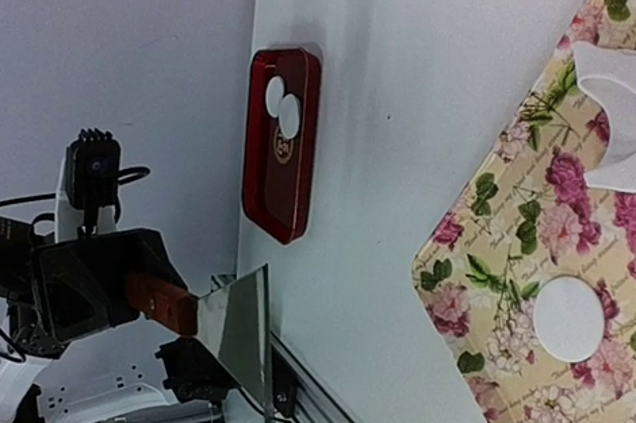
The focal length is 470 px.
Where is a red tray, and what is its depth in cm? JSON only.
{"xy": [279, 164], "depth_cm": 61.0}
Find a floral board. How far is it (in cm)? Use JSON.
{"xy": [525, 225], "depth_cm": 28.4}
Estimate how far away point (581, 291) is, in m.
0.245
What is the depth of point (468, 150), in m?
0.327
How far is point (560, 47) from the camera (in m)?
0.230
